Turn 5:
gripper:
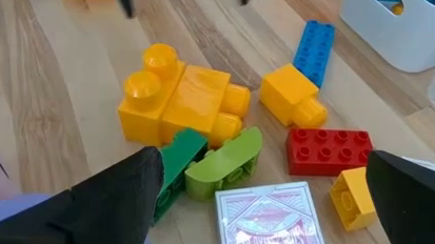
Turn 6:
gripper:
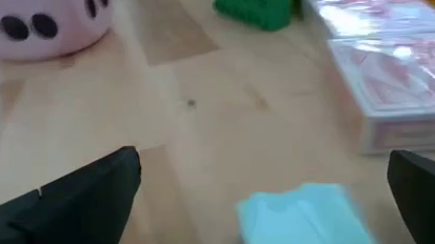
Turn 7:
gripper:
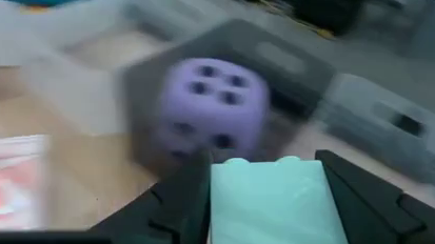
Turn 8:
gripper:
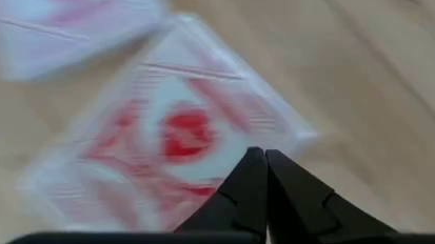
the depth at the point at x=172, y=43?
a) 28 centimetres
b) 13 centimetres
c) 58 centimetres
b)
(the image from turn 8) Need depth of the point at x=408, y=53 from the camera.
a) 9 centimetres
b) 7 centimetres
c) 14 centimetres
c)
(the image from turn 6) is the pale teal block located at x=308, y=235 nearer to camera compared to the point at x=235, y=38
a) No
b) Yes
b)
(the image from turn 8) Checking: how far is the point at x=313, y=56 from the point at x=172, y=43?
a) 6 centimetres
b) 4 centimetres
a)
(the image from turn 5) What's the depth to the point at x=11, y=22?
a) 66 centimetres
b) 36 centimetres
b)
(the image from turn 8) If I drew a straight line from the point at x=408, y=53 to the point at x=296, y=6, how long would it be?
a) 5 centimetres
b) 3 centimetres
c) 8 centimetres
a)
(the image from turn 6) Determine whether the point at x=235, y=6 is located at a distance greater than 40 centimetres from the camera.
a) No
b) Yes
a)
